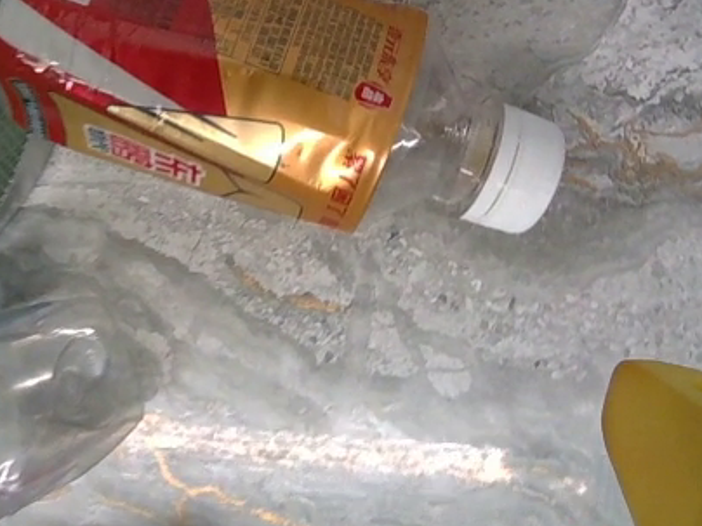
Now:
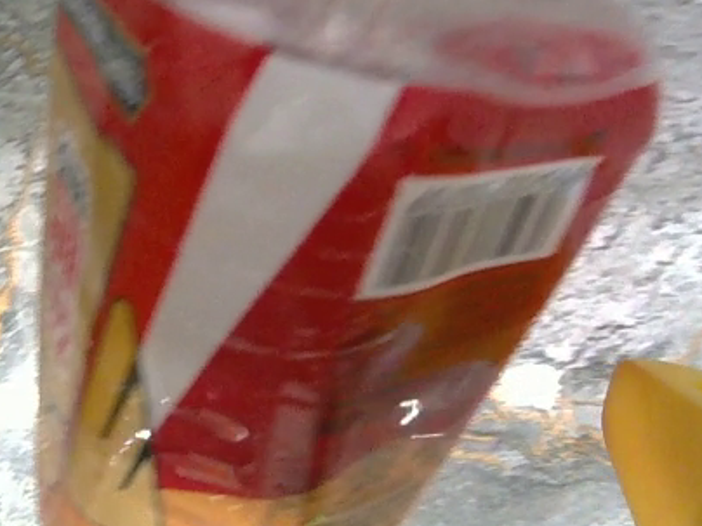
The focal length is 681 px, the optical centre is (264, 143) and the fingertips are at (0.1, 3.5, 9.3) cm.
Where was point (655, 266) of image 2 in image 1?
out of view
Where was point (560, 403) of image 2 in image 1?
[640, 134]
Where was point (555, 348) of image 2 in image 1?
[635, 87]
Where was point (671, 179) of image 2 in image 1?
out of view
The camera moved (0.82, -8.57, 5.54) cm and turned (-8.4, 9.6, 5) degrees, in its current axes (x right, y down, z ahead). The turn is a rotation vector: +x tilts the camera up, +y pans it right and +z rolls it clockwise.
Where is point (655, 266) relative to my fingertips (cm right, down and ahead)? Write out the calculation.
Match in image 1: out of view, so can't triangulate
Estimated depth ≈ 12.1 cm
Right of the camera = (x - centre x) · depth / focal length = (655 - 264) · 12.1 / 681 = 6.9 cm
Down from the camera = (y - centre y) · depth / focal length = (266 - 143) · 12.1 / 681 = 2.2 cm
From the fingertips = (right, down, depth) - fingertips = (6.9, 2.2, 12.1) - (0.1, 3.5, 9.3) = (6.8, -1.3, 2.8) cm
Would closing now pinch that exact spot? no
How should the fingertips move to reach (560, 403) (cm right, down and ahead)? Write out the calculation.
Match in image 1: (640, 134)
Lens distortion: small
Corrected for the turn = (640, 134) rotated by (8.4, -9.6, -5) degrees = (501, 11)
Shift in y = 11 - 403 = -392 px
Pixels from centre = 11 - 143 = -132 px
Depth = (focal length · move down - pixels from centre · move ahead) / shift = (681 · (-8.57) - (-132) · 5.54) / (-392) = (-5836.17 - (-731.28)) / (-392) = -5104.89 / (-392) = 13.0 cm
Right of the camera = (x - centre x) · depth / focal length = (560 - 264) · 13.0 / 681 = 5.7 cm
Down from the camera = (y - centre y) · depth / focal length = (403 - 143) · 13.0 / 681 = 5.0 cm
From the fingertips = (right, down, depth) - fingertips = (5.7, 5.0, 13.0) - (0.1, 3.5, 9.3) = (5.6, 1.5, 3.7) cm
Would closing now pinch that exact spot? no
